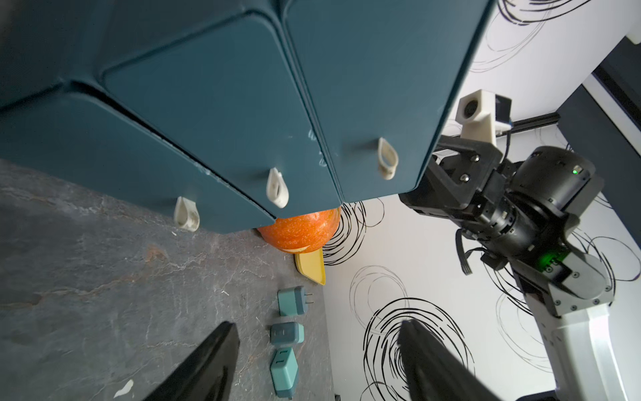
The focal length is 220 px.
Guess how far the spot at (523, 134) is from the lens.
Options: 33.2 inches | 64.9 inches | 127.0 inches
33.2 inches
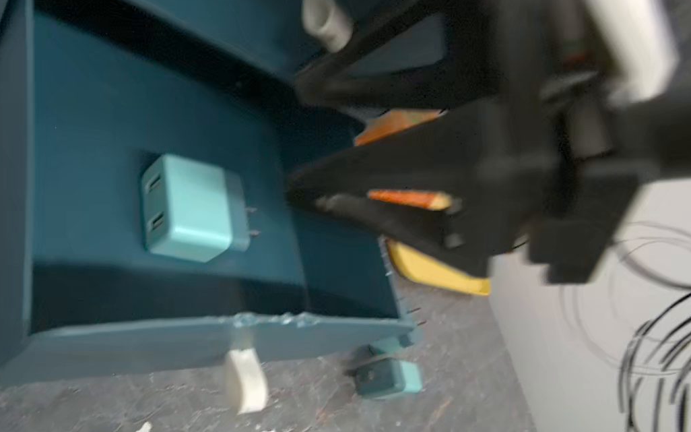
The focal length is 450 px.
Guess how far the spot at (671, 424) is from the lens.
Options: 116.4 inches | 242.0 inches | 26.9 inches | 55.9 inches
26.9 inches
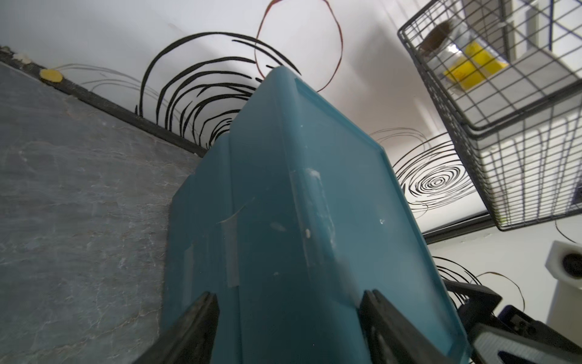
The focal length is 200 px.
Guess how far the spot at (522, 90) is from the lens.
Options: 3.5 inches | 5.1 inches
5.1 inches
